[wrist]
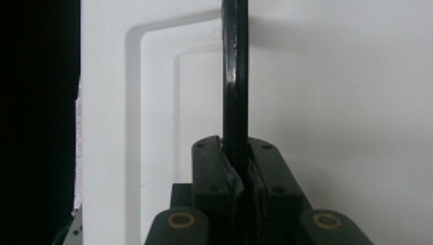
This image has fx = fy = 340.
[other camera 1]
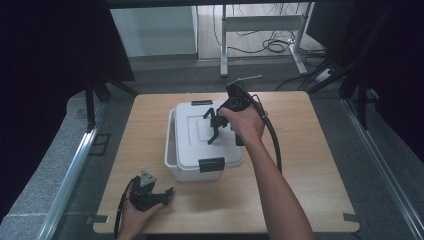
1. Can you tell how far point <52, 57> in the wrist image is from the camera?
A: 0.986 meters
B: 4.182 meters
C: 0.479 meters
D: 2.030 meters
A: 0.986 meters
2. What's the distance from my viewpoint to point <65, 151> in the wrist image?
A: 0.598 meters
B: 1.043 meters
B: 1.043 meters
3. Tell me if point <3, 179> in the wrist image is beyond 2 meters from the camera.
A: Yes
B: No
B: No
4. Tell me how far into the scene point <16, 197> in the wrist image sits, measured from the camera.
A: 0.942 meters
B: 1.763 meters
A: 0.942 meters
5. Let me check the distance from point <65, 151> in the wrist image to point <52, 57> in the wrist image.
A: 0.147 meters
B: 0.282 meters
B: 0.282 meters
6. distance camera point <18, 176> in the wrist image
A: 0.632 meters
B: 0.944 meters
B: 0.944 meters
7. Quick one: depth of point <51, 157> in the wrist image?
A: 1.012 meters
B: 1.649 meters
A: 1.012 meters
